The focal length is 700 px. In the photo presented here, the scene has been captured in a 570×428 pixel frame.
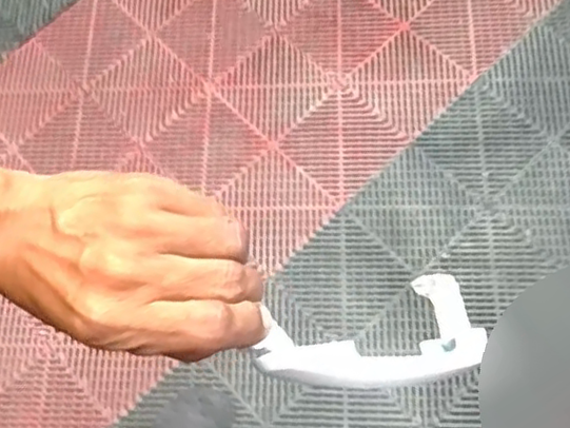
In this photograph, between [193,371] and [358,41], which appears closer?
[193,371]

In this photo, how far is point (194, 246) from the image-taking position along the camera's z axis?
0.305m

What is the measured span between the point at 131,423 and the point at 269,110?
0.688 metres

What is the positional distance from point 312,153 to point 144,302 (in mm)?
1182

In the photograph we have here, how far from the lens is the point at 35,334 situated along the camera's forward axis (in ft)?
4.316

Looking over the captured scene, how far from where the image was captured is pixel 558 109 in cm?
149.9

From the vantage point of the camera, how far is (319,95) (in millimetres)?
1499

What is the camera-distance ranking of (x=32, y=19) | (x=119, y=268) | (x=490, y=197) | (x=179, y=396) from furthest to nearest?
1. (x=32, y=19)
2. (x=490, y=197)
3. (x=179, y=396)
4. (x=119, y=268)

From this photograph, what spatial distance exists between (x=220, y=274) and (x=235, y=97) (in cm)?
123.0

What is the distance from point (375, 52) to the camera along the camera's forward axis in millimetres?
1539

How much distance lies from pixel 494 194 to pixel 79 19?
0.998m

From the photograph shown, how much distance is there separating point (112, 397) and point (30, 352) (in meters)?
0.186

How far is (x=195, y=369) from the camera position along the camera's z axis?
1270mm

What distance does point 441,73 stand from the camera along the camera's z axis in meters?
1.513

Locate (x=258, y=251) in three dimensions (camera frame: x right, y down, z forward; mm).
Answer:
(-51, 72, 1351)

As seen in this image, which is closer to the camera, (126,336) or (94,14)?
(126,336)

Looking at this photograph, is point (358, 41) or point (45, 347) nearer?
point (45, 347)

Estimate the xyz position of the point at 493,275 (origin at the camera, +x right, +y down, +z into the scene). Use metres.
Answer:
(0.408, 0.121, 1.396)

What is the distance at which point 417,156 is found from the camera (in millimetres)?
1437

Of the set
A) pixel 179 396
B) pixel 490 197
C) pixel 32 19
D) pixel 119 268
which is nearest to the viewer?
pixel 119 268

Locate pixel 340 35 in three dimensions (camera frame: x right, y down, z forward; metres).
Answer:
(0.123, -0.393, 1.553)

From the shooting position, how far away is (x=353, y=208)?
140.4 centimetres

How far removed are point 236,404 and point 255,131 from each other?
560 millimetres
